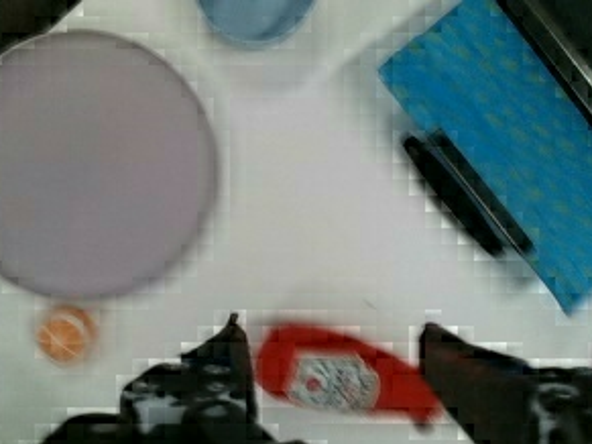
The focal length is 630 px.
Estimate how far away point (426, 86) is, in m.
0.523
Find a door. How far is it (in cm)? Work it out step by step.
Pixel: (527, 153)
Endpoints: (484, 181), (577, 108)
Apparent size = sqrt((577 - 484)^2 + (181 - 108)^2) = 118 px
Physical size ≈ 9.7 cm
Distance from the camera = focal length * physical size / apparent size = 630 * 9.7 / 118 = 51.8 cm
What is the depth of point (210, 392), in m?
0.120
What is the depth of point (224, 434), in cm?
10.3
